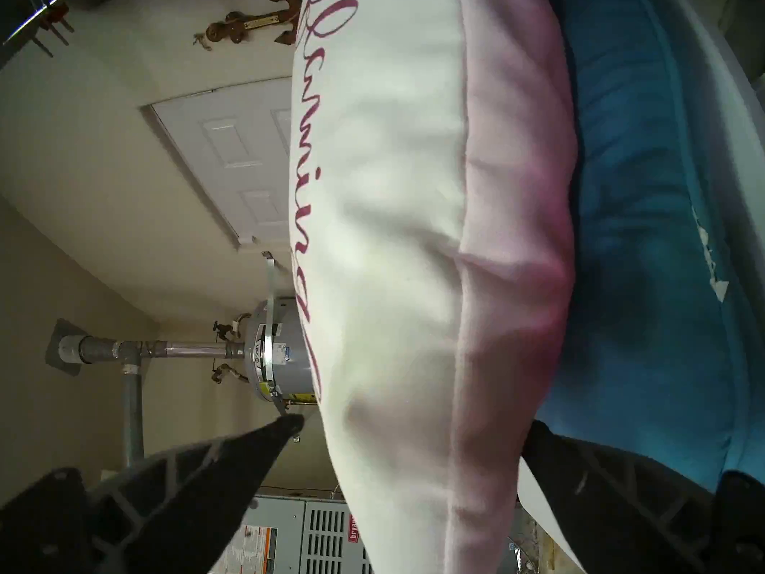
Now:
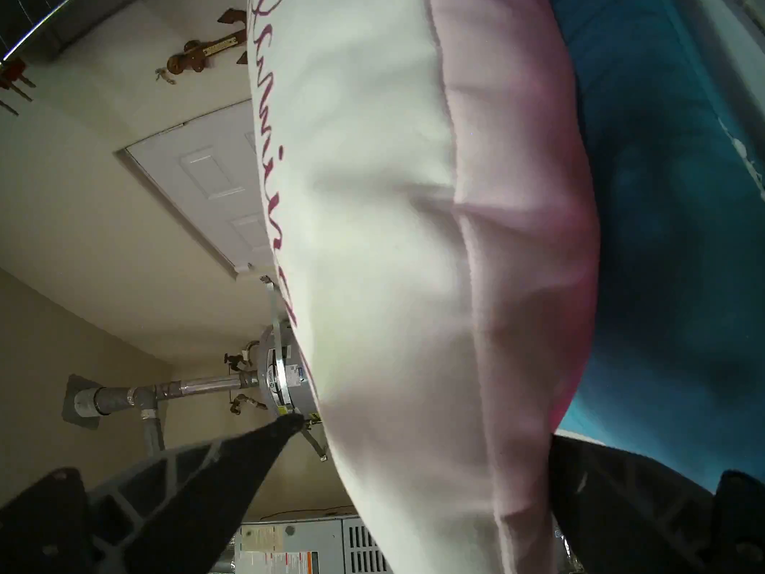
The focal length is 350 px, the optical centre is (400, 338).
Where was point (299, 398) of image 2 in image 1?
[282, 376]
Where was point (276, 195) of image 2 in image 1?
[307, 207]
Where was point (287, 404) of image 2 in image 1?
[269, 380]
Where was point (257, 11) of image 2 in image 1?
[312, 28]
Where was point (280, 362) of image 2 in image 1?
[269, 338]
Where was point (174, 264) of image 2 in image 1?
[179, 226]
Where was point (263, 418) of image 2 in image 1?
[243, 392]
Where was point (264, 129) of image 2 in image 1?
[303, 143]
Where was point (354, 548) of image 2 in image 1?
[313, 531]
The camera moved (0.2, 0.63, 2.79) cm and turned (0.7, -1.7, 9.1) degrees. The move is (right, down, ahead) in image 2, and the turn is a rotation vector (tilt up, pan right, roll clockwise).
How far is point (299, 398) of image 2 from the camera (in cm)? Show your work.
Same point in image 1: (282, 376)
Lens distortion: small
Corrected for the turn = (282, 376) rotated by (-0.7, 1.7, -9.1) degrees = (301, 397)
Shift in x = 301 - 299 = 2 px, too small to triangulate
Estimated depth ≈ 191.3 cm
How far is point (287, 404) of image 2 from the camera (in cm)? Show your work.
Same point in image 1: (269, 380)
Lens distortion: small
Corrected for the turn = (269, 380) rotated by (-0.7, 1.7, -9.1) degrees = (289, 403)
Shift in x = 289 - 287 = 2 px, too small to triangulate
Estimated depth ≈ 191.7 cm
